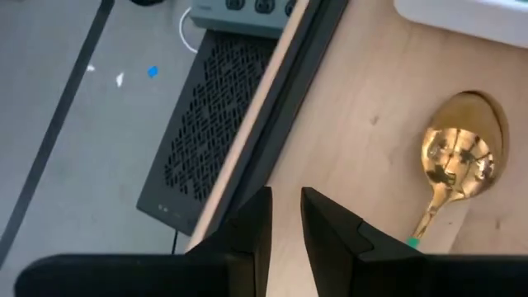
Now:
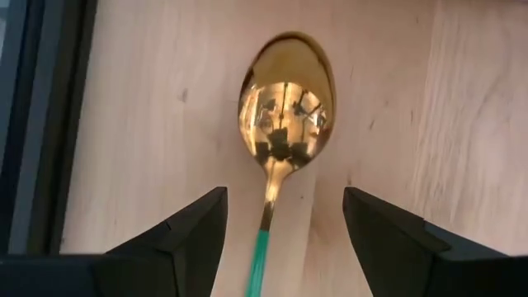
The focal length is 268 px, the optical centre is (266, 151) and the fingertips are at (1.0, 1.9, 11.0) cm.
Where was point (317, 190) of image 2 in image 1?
[465, 221]
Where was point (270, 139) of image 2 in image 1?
[436, 169]
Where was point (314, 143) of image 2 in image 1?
[476, 185]
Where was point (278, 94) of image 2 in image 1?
[450, 136]
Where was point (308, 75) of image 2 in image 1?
[481, 127]
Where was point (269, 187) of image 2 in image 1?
[429, 206]
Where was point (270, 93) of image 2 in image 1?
[444, 134]
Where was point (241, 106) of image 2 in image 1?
[422, 138]
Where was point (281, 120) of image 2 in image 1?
[450, 158]
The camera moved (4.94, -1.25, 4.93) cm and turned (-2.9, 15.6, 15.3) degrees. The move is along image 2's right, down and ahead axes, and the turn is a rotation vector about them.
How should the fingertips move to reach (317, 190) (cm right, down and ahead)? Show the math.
In image 1: (465, 221)
Lens distortion: small
Without the rotation = (465, 221) rotated by (2.9, -15.6, -15.3) degrees = (376, 160)
Parallax in x = 376 - 317 = 59 px
Pixels from centre = 376 - 266 = 110 px
Depth = (focal length * move right - pixels from centre * move ahead) / parallax = (268 * 4.94 - 110 * 4.93) / 59 = (1323.92 - 542.3) / 59 = 781.62 / 59 = 13.2 cm
Right of the camera = (x - centre x) * depth / focal length = (317 - 266) * 13.2 / 268 = 2.5 cm
Down from the camera = (y - centre y) * depth / focal length = (190 - 151) * 13.2 / 268 = 1.9 cm
From the fingertips = (right, down, depth) - fingertips = (2.5, 1.9, 13.2) - (1.0, 1.9, 11.0) = (1.5, 0.0, 2.2) cm
Between the fingers? no
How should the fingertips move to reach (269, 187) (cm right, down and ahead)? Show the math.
In image 1: (429, 206)
Lens distortion: small
Without the rotation = (429, 206) rotated by (2.9, -15.6, -15.3) degrees = (347, 156)
Parallax in x = 347 - 269 = 78 px
Pixels from centre = 347 - 266 = 81 px
Depth = (focal length * move right - pixels from centre * move ahead) / parallax = (268 * 4.94 - 81 * 4.93) / 78 = (1323.92 - 399.33) / 78 = 924.59 / 78 = 11.9 cm
Right of the camera = (x - centre x) * depth / focal length = (269 - 266) * 11.9 / 268 = 0.1 cm
Down from the camera = (y - centre y) * depth / focal length = (187 - 151) * 11.9 / 268 = 1.6 cm
From the fingertips = (right, down, depth) - fingertips = (0.1, 1.6, 11.9) - (1.0, 1.9, 11.0) = (-0.9, -0.3, 0.9) cm
Between the fingers? maybe
